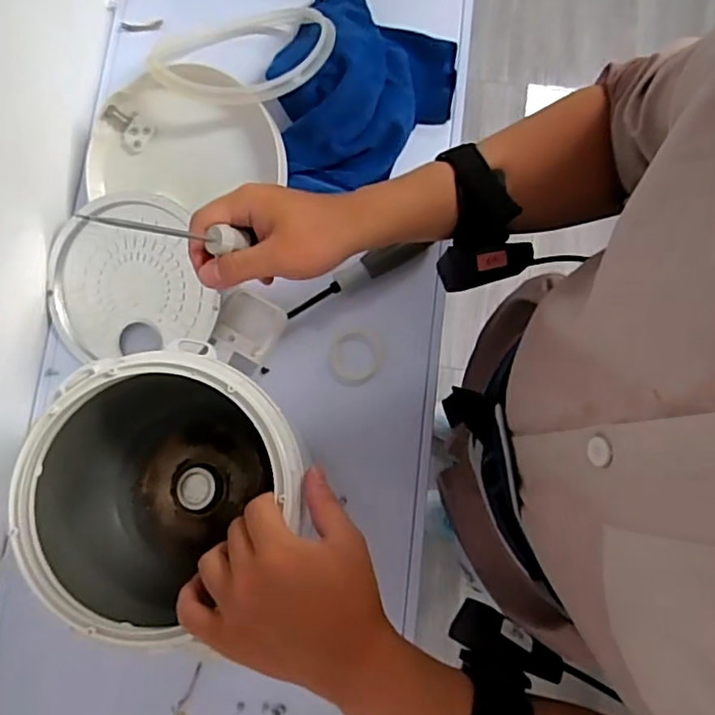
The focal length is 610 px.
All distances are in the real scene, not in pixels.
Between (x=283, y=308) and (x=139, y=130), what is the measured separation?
9.45 inches

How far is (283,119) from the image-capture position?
0.639 m

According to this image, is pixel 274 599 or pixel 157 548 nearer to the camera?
pixel 274 599

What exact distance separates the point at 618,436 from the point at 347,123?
0.436 meters

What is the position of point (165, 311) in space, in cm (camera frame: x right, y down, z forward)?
(-19.5, -4.6, 62.1)

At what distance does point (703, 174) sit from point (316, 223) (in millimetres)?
248

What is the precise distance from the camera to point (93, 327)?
63.5 cm

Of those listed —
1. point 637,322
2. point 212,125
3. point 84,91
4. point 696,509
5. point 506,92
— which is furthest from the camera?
point 506,92

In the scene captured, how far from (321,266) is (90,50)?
499mm

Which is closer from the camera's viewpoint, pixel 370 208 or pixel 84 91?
pixel 370 208

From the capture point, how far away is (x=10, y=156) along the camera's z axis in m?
0.719

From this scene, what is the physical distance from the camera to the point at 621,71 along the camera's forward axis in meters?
0.444

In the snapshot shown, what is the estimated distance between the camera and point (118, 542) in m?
0.519

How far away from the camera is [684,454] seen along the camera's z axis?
263 mm

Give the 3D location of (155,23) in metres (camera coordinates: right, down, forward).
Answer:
(-0.231, -0.383, 0.703)

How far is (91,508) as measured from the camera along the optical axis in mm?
522

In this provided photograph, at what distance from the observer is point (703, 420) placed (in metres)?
0.253

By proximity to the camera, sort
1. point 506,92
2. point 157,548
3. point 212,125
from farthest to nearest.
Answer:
point 506,92
point 212,125
point 157,548

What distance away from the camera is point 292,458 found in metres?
0.432

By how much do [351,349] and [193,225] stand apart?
9.23 inches

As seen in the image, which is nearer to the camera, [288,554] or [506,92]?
[288,554]

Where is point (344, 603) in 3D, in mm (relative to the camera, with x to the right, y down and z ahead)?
(-8, 147, 367)

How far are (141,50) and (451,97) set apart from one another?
360mm
